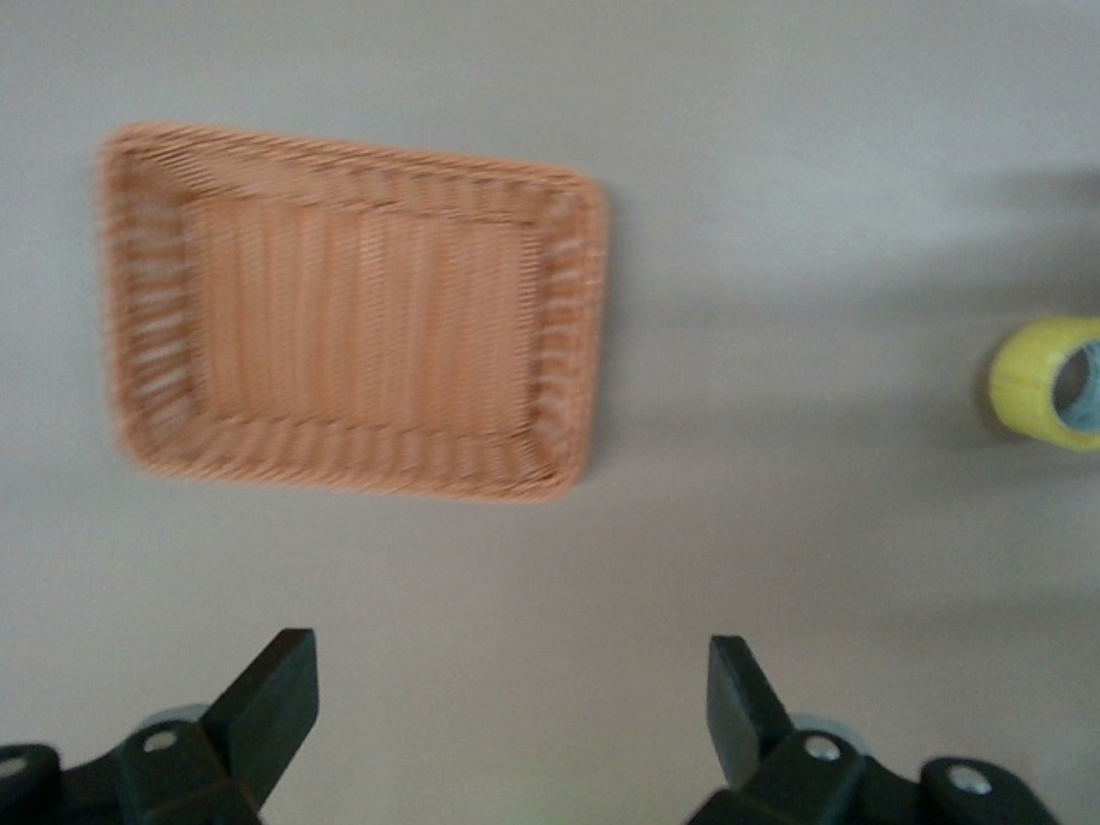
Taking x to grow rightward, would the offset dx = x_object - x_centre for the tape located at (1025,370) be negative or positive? positive
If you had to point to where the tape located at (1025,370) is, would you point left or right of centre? right
